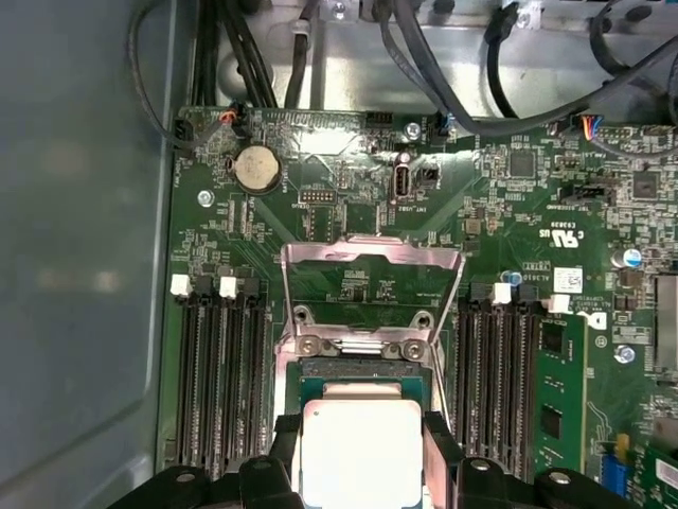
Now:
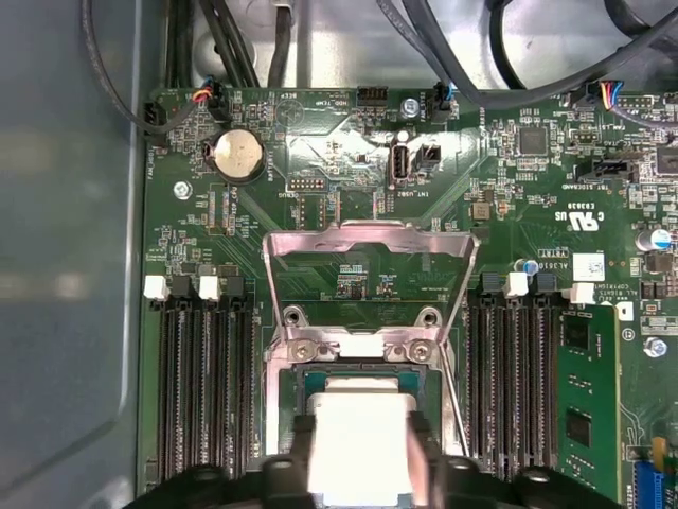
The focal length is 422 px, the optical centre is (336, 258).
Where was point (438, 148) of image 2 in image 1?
[436, 170]
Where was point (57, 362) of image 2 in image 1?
[99, 347]
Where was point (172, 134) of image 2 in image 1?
[197, 147]
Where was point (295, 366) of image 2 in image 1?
[301, 359]
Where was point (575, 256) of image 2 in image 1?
[556, 269]
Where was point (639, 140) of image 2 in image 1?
[618, 167]
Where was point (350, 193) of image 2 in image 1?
[355, 206]
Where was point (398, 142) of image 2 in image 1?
[401, 163]
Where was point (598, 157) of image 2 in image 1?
[579, 182]
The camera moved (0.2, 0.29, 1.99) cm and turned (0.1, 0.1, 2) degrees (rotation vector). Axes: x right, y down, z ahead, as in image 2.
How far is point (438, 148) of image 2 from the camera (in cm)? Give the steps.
Same point in image 1: (436, 170)
Lens distortion: small
Corrected for the turn = (436, 170) rotated by (-0.1, -0.1, -2) degrees = (432, 167)
Disparity in y = 167 - 148 = 19 px
Pixels from centre = 167 - 258 = -91 px
Depth = (focal length * move down - pixels from centre * move ahead) / disparity = (422 * 0.29 - (-91) * 1.99) / 19 = (122.38 - (-181.09)) / 19 = 303.47 / 19 = 16.0 cm
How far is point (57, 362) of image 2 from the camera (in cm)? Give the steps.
Same point in image 1: (99, 347)
Lens distortion: small
Corrected for the turn = (99, 347) rotated by (-0.1, -0.1, -2) degrees = (101, 356)
Disparity in x = 101 - 57 = 44 px
Pixels from centre = 101 - 336 = -235 px
Depth = (focal length * move right - pixels from centre * move ahead) / disparity = (422 * 0.2 - (-235) * 1.99) / 44 = (84.4 - (-467.65)) / 44 = 552.05 / 44 = 12.5 cm
